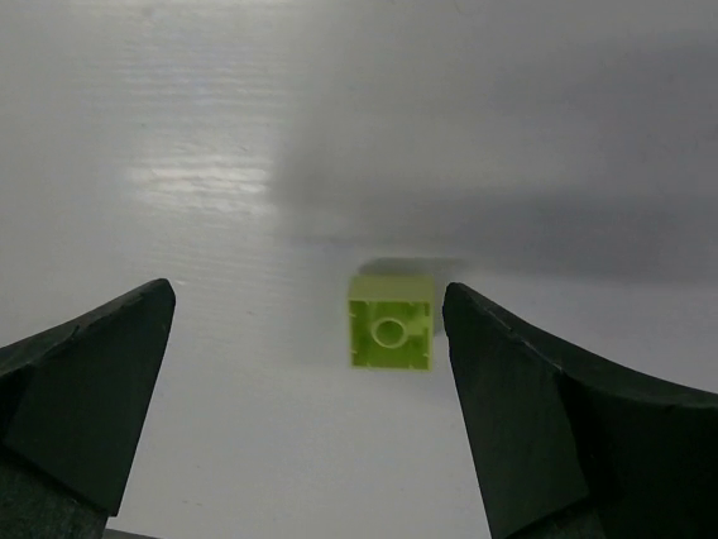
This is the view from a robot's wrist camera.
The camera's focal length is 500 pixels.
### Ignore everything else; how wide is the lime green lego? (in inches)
Approximately 1.2 inches.

